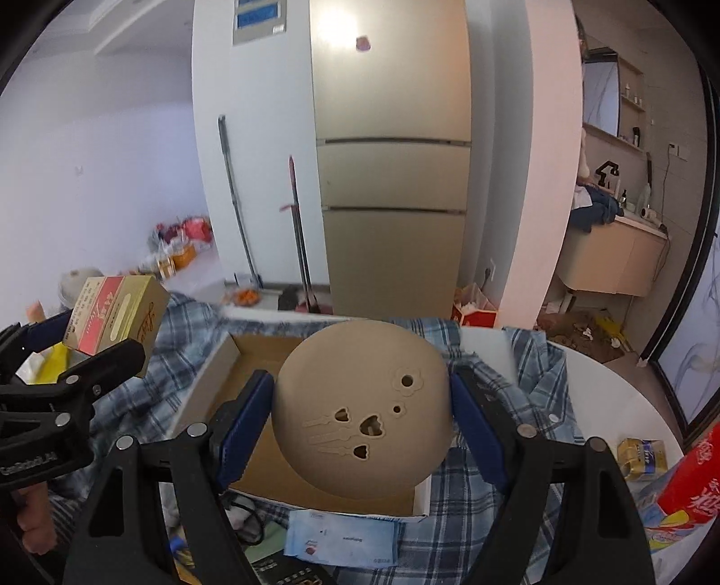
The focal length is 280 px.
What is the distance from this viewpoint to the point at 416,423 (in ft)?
0.325

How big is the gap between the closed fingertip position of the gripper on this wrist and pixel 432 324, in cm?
28.1

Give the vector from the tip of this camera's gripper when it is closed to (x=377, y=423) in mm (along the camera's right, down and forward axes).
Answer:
(6, 12, -28)

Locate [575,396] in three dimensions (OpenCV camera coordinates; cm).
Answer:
(27.9, 12.4, 26.0)

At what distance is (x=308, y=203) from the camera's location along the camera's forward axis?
4.806 feet

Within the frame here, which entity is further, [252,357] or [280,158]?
[280,158]

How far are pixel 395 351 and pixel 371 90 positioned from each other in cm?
89.6

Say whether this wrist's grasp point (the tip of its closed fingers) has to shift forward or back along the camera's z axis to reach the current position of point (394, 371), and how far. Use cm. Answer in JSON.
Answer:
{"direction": "back", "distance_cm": 1.9}

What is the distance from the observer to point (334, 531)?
5.74 inches

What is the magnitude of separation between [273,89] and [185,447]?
5.249 ft

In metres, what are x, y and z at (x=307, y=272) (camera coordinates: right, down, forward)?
(-0.260, -0.142, 1.362)

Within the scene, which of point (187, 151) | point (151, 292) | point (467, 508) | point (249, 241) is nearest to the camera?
point (151, 292)

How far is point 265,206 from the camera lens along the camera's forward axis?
4.933 feet

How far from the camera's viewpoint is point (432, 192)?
862 millimetres

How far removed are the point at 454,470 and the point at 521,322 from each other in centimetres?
123.5

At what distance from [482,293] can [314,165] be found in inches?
44.27

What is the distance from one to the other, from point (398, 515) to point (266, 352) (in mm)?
241

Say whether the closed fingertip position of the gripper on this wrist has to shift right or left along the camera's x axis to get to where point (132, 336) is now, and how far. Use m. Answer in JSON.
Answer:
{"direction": "left", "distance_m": 0.120}

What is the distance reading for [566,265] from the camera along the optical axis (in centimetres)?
104.1

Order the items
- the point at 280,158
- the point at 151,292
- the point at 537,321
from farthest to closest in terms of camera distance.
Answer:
the point at 537,321 → the point at 280,158 → the point at 151,292

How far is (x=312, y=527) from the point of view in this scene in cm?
14.4

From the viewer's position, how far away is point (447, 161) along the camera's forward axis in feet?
2.602

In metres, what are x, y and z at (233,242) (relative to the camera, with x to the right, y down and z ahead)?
(-0.834, -0.383, 1.674)

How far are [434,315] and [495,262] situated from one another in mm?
432

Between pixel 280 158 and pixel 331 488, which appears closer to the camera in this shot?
pixel 331 488

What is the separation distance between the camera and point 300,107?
3.771 ft

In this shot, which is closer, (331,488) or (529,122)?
(331,488)
